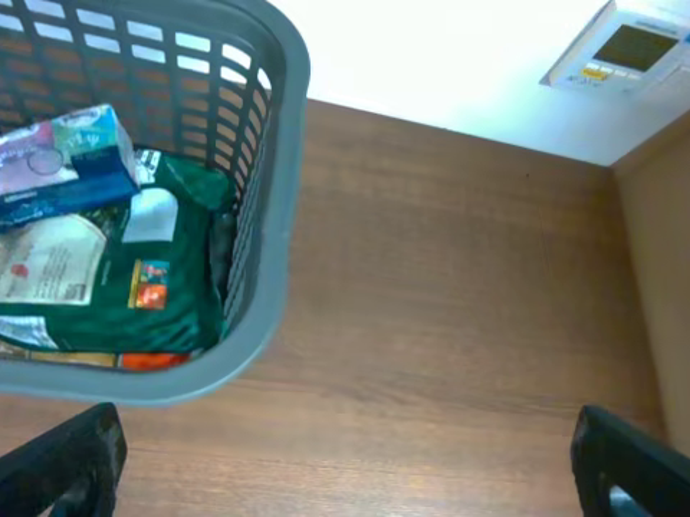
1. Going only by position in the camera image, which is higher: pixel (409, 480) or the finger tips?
The finger tips.
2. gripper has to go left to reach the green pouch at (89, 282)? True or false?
True.
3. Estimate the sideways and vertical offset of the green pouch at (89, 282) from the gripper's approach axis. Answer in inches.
Left: 8.7 in; down: 4.3 in.
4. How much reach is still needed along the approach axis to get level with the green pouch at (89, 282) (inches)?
Around 10.7 in.
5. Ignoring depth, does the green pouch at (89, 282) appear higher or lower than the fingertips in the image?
Higher.
